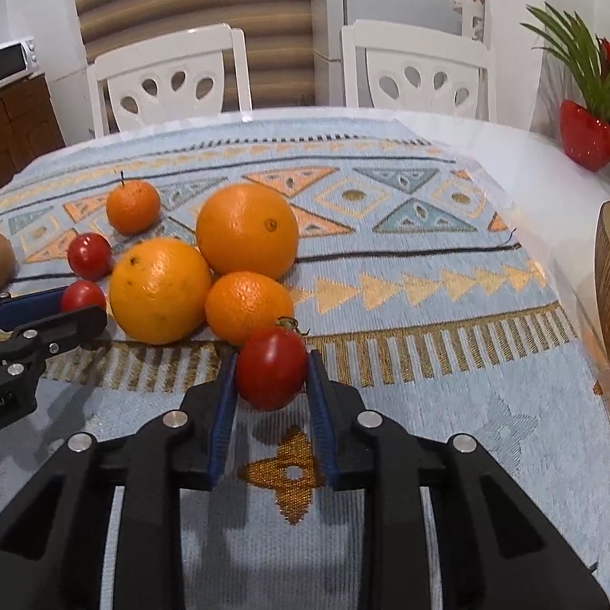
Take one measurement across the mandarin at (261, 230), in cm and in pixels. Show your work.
Real size ≈ 5.5 cm
Endpoints: (196, 225), (298, 233)
Size in the image = √((298 - 196)² + (233 - 225)²) = 102 px
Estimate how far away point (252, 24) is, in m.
1.236
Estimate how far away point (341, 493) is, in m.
0.105
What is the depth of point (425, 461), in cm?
6.5
